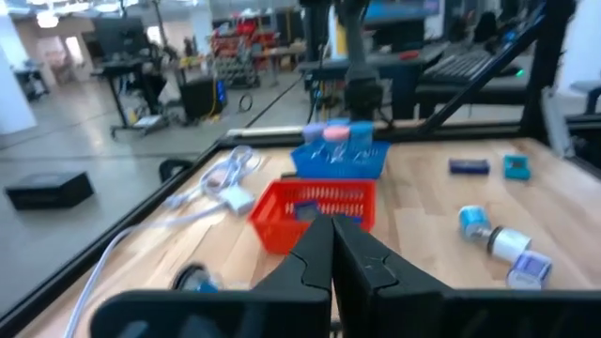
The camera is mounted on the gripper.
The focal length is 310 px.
For this image, is the camera closer to pixel x=183, y=232 or not, when compared with pixel x=428, y=63? Write 1 for yes and 0 for no. Answer: 1
For this image, is the camera closer to pixel x=30, y=262 or not, when compared with pixel x=194, y=207? Write 1 for yes and 0 for no. Answer: 0
For this image, is the camera closer to pixel x=382, y=70 or not, when compared with pixel x=364, y=300? Write 1 for yes and 0 for no. Answer: 0
